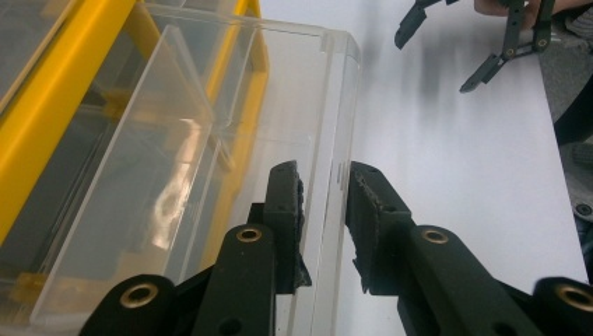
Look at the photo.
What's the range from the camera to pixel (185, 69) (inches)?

6.4 inches

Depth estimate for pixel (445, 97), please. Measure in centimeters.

34.7 centimeters

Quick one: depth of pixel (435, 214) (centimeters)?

29.4 centimeters

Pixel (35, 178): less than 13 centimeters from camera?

yes

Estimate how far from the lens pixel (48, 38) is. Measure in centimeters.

9.5 centimeters

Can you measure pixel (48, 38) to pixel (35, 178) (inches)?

1.8 inches

